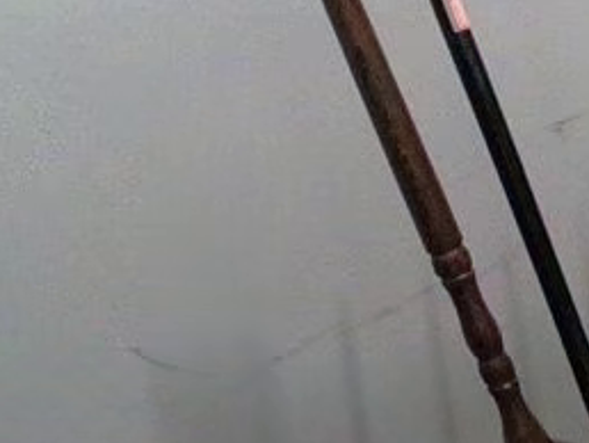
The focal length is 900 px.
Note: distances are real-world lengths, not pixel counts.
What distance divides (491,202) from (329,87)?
0.087m

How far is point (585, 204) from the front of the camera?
401 millimetres

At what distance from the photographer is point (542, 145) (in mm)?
397

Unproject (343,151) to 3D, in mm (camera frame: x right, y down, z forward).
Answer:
(22, -29, 383)

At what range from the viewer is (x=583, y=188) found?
401 mm

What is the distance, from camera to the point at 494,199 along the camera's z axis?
395mm

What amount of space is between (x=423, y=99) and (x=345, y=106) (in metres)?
0.034

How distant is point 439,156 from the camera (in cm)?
39.0

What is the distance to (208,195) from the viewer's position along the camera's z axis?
376 mm

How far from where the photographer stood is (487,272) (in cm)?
39.5

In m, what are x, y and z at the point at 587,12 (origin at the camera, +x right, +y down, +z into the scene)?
(0.132, -0.094, 0.397)

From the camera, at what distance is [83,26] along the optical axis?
1.197 feet

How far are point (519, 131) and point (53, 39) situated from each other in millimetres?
193

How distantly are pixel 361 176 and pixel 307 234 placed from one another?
3.4 centimetres

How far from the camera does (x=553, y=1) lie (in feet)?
1.296

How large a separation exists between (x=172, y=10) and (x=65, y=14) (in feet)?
0.129

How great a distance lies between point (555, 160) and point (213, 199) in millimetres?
152

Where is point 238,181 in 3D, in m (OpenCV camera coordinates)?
(-0.021, -0.016, 0.377)
